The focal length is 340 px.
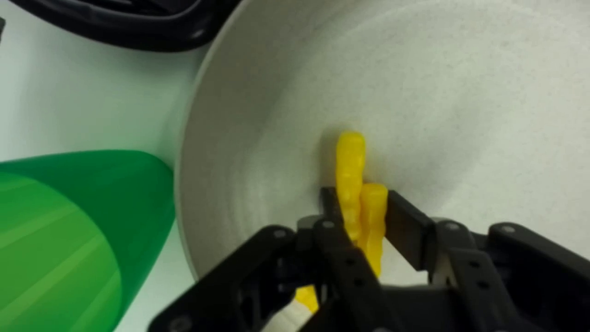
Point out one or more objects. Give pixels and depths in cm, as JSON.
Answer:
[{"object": "green cup", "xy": [59, 239], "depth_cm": 11.3}, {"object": "pale plate", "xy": [438, 92], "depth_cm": 15.8}]

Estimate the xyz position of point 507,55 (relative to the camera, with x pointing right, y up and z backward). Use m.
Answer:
(0.094, 0.050, -0.150)

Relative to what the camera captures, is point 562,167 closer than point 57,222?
No

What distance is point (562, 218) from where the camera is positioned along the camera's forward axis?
0.17 metres

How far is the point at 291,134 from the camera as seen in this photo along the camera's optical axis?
0.17 metres

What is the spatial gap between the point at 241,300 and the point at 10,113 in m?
0.18

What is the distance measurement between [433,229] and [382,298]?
52mm

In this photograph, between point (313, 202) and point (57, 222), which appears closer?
point (57, 222)

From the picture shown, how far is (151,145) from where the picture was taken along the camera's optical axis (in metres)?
0.18

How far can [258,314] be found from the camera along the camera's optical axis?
10.6cm

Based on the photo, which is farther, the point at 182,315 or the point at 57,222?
the point at 57,222

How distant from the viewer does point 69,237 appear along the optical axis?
112 millimetres

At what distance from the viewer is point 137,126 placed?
0.18 meters

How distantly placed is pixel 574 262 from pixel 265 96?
0.433 ft

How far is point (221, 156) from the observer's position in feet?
0.54

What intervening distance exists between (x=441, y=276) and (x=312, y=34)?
0.12 meters

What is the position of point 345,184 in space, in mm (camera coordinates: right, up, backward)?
(22, -8, -156)

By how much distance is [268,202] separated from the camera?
0.18 m
